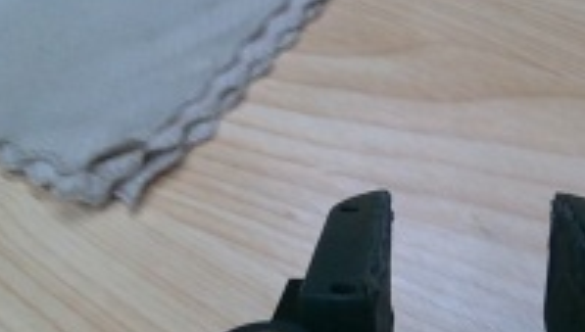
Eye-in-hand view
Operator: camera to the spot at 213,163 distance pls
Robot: 17.6 cm
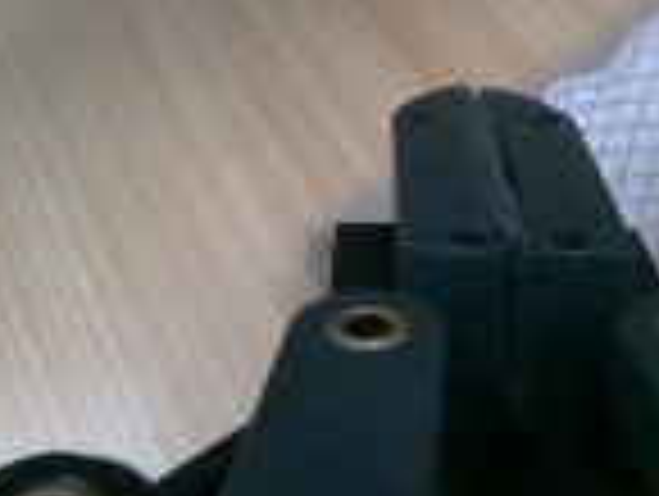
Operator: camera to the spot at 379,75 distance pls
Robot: 17.8 cm
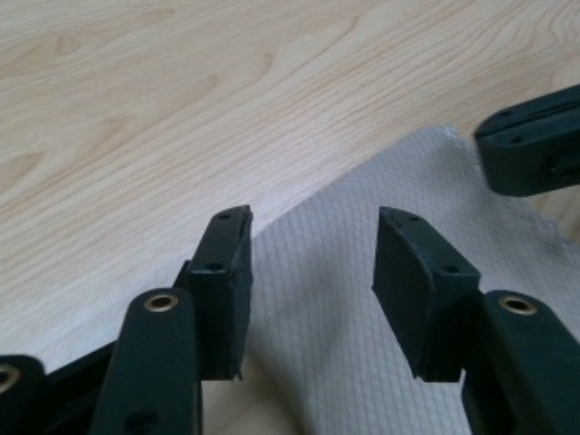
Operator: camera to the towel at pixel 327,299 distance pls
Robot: 13.0 cm
